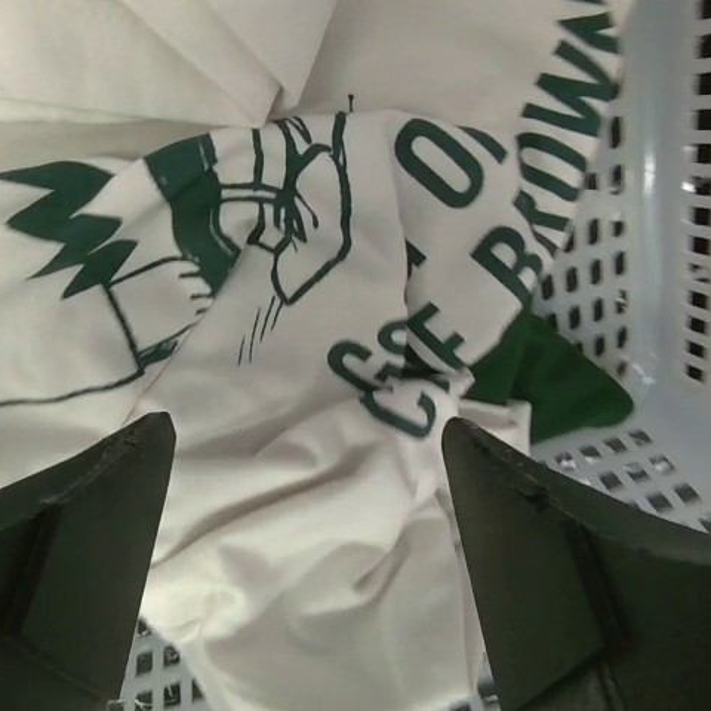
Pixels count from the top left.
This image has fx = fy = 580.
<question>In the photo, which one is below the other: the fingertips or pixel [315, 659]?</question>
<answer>Pixel [315, 659]</answer>
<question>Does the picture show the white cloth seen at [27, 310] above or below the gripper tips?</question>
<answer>Above</answer>
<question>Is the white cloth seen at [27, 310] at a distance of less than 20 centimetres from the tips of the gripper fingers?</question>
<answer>Yes</answer>
